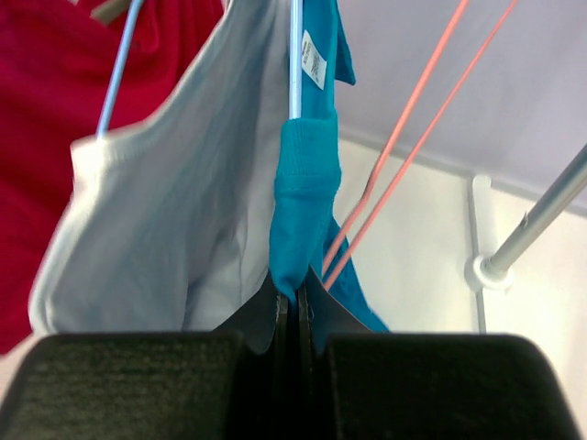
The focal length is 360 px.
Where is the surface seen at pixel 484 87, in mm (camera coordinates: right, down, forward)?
(283, -206, 537)

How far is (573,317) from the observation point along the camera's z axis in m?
0.480

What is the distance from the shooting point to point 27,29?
205 millimetres

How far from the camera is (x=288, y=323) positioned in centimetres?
9.0

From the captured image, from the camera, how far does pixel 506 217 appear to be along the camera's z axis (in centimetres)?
57.8

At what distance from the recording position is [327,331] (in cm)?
7.9

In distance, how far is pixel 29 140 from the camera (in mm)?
201

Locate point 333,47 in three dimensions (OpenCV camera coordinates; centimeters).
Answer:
(1.7, -8.4, 16.9)

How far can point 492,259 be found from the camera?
0.475 meters

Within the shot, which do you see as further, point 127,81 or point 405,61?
point 405,61

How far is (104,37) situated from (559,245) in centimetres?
63.9

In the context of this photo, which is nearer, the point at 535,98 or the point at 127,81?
the point at 127,81

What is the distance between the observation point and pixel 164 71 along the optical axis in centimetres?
30.5

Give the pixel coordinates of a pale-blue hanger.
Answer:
(294,55)

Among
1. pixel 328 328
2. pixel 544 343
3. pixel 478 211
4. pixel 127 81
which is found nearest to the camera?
pixel 328 328

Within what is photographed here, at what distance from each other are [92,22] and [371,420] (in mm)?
297

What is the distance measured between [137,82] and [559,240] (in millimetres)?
617

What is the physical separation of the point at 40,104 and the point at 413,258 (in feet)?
1.549
